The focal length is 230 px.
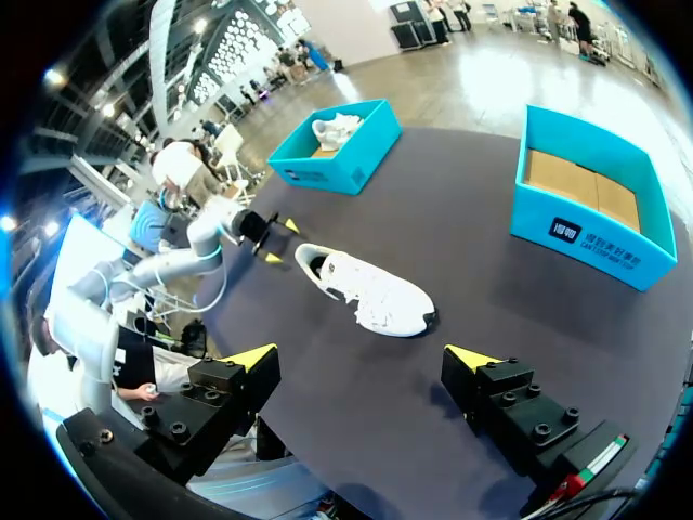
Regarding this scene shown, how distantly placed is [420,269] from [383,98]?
3.10 metres

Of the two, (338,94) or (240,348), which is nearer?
(240,348)

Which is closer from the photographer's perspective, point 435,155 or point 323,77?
point 435,155

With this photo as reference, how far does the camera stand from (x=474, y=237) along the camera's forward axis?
41.7cm

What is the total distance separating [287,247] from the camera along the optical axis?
66.0 centimetres

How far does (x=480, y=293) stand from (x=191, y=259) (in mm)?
770

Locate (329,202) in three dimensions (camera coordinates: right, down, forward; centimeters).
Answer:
(-9.6, -19.3, 66.1)

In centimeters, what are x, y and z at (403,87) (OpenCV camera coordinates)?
(59.1, -254.5, 246.6)

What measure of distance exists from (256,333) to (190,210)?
3279 millimetres

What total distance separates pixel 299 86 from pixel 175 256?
6.85 meters

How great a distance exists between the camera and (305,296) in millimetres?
547

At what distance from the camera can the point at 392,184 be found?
577 millimetres

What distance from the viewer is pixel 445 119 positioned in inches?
71.09

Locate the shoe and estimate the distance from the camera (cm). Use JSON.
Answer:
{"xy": [369, 289], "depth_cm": 38.1}

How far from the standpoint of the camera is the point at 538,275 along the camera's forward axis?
327 millimetres

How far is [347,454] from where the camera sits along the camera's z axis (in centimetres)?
33.5

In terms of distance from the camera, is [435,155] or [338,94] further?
[338,94]

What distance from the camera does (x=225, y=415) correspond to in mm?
52
